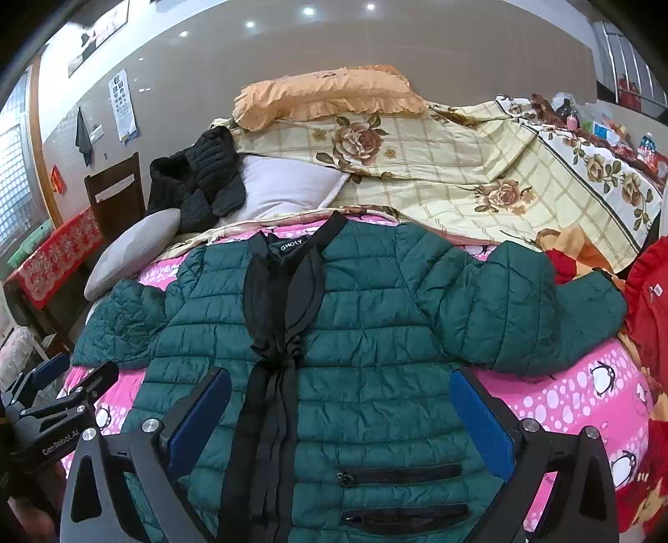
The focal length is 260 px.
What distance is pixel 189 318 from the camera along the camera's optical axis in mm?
345

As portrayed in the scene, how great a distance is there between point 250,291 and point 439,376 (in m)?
0.28

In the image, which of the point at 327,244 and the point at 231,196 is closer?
the point at 327,244

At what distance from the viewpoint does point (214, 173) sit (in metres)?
0.73

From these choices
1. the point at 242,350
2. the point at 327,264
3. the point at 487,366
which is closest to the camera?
the point at 487,366

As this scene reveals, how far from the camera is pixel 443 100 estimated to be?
33.57 inches

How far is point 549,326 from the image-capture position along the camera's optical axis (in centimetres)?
22.4

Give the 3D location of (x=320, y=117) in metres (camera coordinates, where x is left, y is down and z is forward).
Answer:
(0.057, -0.637, 0.753)

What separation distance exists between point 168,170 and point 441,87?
121.7cm

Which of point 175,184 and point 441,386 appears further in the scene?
point 175,184

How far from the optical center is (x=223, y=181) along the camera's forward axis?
0.75m

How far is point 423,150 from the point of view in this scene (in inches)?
30.95

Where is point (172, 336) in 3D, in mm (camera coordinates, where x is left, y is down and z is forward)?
(247, 59, 329)

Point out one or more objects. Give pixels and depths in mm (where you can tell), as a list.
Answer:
- jacket (367,355): 303 mm
- sheet (585,397)

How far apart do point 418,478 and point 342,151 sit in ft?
3.05

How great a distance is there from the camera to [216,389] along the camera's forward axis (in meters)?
0.10

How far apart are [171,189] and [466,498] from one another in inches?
43.63

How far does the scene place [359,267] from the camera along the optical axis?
355 mm
